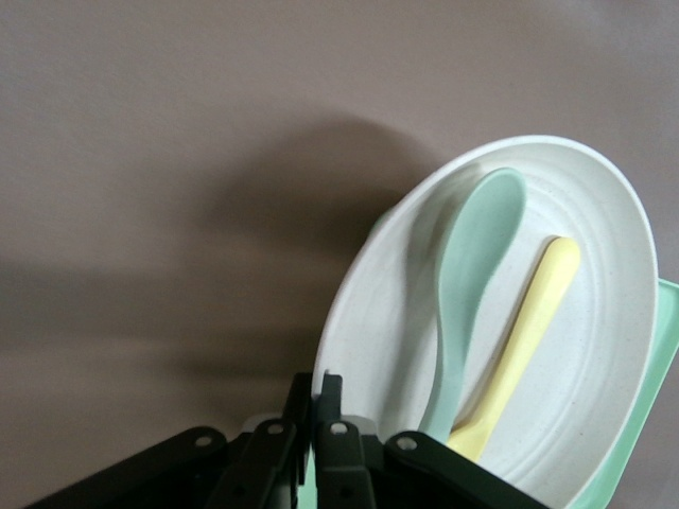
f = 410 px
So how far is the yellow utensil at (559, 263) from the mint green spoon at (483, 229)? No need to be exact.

6cm

